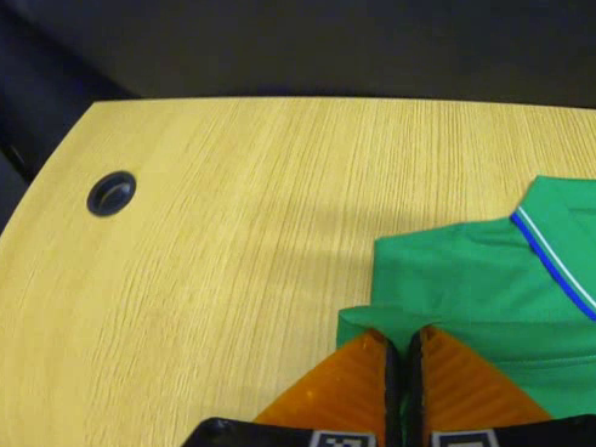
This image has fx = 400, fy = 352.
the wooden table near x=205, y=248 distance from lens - 28.1 centimetres
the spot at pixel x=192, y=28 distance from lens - 31.6 centimetres
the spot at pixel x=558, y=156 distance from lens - 26.2 centimetres
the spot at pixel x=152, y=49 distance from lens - 35.0 centimetres
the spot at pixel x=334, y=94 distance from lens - 35.3 centimetres
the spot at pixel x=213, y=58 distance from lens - 34.6 centimetres
